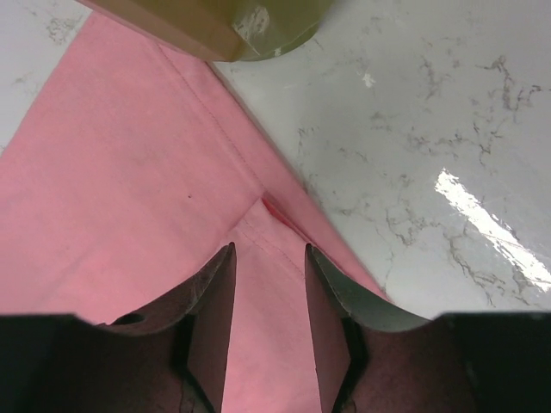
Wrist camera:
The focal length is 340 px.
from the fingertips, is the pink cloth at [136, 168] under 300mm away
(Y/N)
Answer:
Y.
